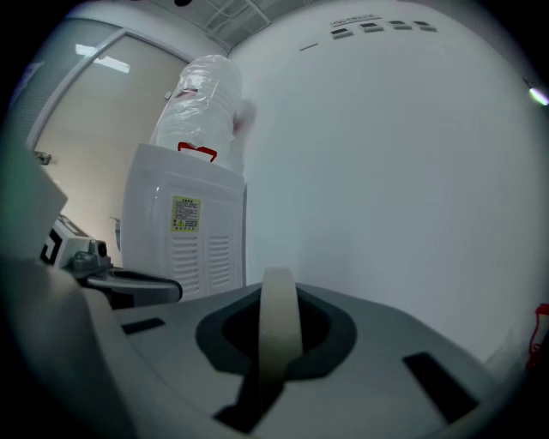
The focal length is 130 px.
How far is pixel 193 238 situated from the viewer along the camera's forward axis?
244 millimetres

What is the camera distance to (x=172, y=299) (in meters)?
0.112

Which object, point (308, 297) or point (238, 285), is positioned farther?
point (238, 285)

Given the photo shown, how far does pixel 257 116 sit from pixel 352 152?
1.173 ft

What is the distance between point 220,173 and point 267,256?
0.240 metres

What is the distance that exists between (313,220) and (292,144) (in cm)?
19.9

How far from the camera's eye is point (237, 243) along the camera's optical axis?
33.8cm

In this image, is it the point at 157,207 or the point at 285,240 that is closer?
the point at 157,207

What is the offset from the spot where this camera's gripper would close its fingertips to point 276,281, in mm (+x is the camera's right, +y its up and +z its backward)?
(7, 4, 13)

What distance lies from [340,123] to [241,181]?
293 millimetres

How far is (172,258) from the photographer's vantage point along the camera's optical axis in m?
0.204

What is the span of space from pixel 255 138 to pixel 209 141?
0.478ft

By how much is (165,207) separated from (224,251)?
0.552 ft

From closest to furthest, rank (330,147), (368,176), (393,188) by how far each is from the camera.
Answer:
(393,188)
(368,176)
(330,147)

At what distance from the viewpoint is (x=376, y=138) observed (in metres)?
0.191

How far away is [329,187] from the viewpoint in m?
0.242

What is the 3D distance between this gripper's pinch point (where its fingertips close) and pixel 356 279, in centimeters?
18.8

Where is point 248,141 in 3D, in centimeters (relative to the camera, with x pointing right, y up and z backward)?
(-9.8, 26.0, -39.4)

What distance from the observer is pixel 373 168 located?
0.645 feet

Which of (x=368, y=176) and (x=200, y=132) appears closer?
(x=368, y=176)

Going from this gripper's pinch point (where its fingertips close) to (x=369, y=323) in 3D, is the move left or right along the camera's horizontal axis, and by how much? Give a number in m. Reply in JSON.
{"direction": "right", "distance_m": 0.048}

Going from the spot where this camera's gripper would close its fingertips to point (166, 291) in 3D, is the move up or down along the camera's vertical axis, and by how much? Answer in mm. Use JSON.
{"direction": "down", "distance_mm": 29}

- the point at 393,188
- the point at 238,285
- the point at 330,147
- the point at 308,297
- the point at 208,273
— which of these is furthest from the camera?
the point at 238,285

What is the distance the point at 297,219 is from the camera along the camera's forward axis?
0.278 metres

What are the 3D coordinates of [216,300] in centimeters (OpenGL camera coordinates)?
(-3.7, -4.9, -6.6)

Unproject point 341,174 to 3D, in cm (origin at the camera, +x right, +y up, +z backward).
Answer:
(12.6, 8.6, -23.0)

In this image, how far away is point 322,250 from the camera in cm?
24.2
